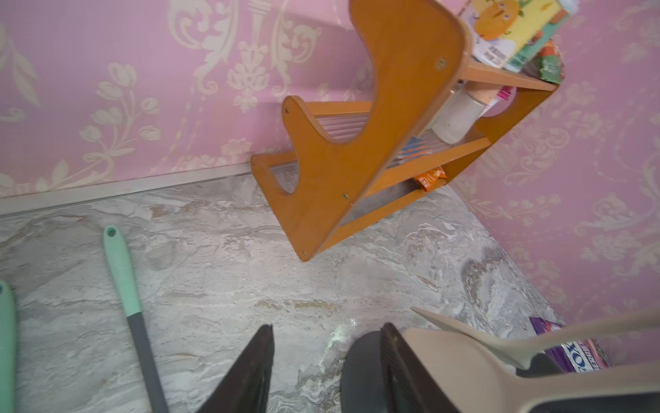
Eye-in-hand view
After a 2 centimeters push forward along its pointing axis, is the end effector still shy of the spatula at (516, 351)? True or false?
true
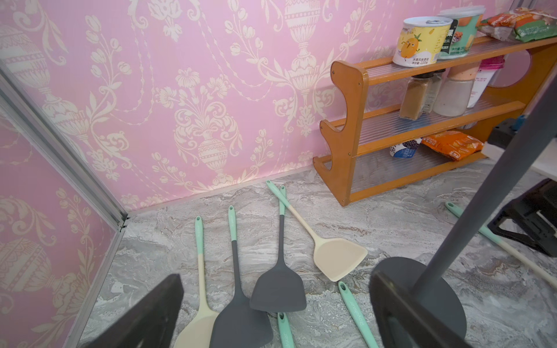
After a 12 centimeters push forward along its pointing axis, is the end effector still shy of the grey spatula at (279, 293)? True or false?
true
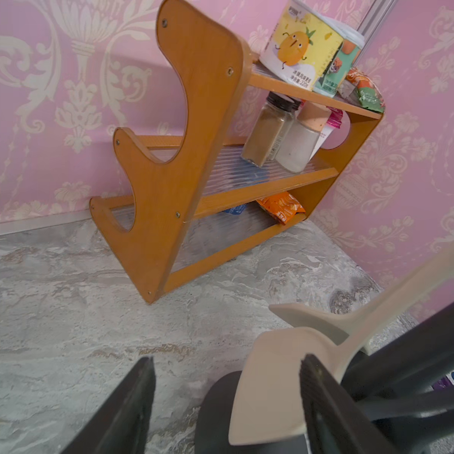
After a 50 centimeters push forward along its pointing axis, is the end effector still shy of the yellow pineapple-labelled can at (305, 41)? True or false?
false
